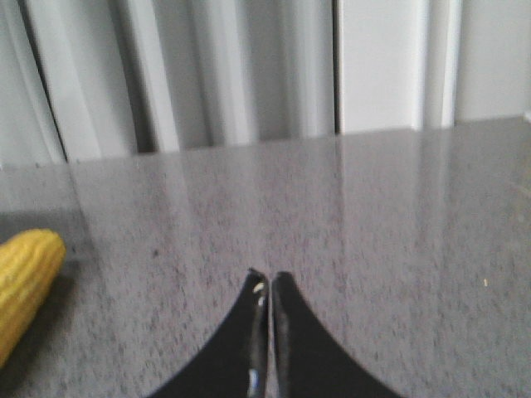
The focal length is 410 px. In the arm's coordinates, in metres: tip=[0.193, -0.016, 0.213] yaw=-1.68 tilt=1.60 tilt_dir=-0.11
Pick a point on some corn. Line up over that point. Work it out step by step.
Corn: pixel (24, 286)
Where the gripper would land: below the picture
Offset right in the picture ≈ -0.160 m
Offset up in the picture ≈ 0.126 m
Picture right, in the arm's axes = (cos(yaw), sin(yaw)) = (cos(-1.68), sin(-1.68)) = (-0.109, -0.994)
Picture up, in the arm's axes = (-sin(yaw), cos(yaw)) = (0.994, -0.109)
Move = offset right × picture right + offset up × picture up = -0.160 × (-0.109, -0.994) + 0.126 × (0.994, -0.109) = (0.143, 0.145) m
Goal = tip + move = (0.193, -0.016) + (0.143, 0.145) = (0.336, 0.129) m
Distance to move = √(0.143² + 0.145²) = 0.204 m
Already lined up (within 0.02 m)? 0.204 ≥ 0.02, so no
